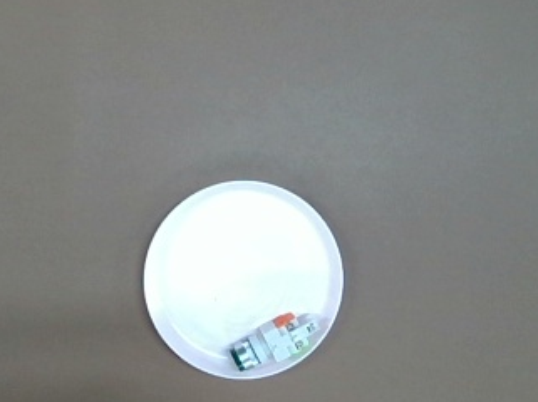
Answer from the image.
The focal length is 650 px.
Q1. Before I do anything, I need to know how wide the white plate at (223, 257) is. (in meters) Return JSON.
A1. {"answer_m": 0.188}

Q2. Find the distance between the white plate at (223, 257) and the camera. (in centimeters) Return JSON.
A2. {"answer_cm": 61.3}

